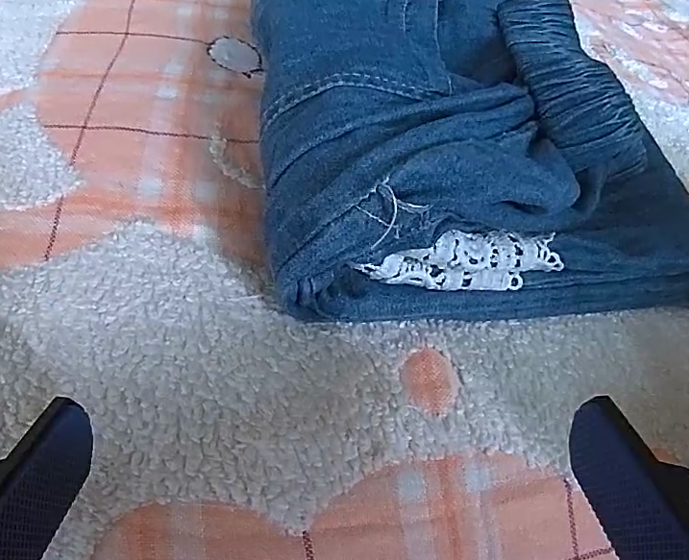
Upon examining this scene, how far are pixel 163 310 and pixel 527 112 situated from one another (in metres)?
0.127

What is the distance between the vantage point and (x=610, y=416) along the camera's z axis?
99mm

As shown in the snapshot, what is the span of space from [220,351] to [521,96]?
122 millimetres

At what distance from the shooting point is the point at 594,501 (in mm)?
100

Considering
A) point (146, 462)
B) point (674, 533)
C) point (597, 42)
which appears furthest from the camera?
point (597, 42)

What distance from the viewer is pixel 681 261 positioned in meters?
0.192

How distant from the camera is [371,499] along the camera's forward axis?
14.4 cm

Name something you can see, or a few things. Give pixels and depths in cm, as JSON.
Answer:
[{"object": "blue denim pants", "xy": [454, 152], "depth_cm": 14.6}]

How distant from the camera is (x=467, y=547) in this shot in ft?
0.467

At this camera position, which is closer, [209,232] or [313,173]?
[313,173]

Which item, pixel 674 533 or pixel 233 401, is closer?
pixel 674 533

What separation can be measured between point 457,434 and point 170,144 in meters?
0.138

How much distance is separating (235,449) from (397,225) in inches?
2.71

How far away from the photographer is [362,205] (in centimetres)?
14.2

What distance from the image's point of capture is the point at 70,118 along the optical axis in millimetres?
199

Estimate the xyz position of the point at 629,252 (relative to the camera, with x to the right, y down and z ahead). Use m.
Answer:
(0.099, -0.009, 0.188)

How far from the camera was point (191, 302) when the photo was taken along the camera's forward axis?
16.4cm

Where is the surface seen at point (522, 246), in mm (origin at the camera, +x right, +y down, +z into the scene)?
(54, -10, 175)
